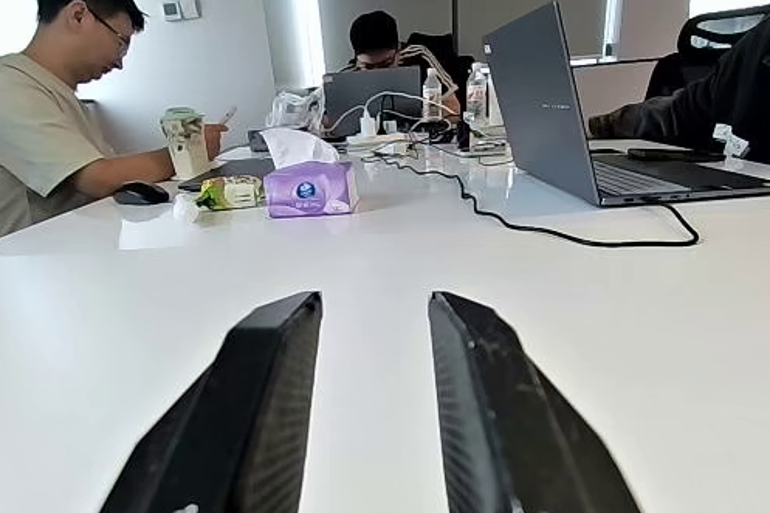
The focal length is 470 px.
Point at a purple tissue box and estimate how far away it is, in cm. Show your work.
Position in the image: (304, 189)
Edge pixels: (265, 192), (355, 187)
Size in pixels = √((355 − 265)² + (192 − 187)²) = 90 px
Physical size ≈ 12.6 cm
Distance from the camera = focal length × physical size / size in pixels = 470 × 12.6 / 90 = 65.8 cm
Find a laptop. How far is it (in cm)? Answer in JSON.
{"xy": [529, 50], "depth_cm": 63.5}
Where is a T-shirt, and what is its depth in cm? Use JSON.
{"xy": [25, 134], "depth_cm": 88.7}
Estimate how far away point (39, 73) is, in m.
0.961
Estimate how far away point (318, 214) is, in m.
0.663
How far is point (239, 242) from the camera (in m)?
0.569
